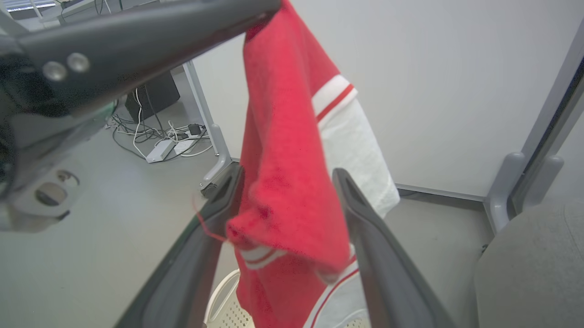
Checking the spot at x=439, y=222 against the power strip at x=159, y=146, the farther from the camera turns out to be the power strip at x=159, y=146.
Between the spot at x=529, y=19 and the spot at x=420, y=234, the nearer to the camera turns out to be the spot at x=529, y=19.
The distance from the camera to the spot at x=214, y=127 comes out to 0.91m.
The spot at x=426, y=239 is at a depth of 0.64m.
distance from the power strip at x=159, y=146 to the spot at x=414, y=156 is roughly 1.28m
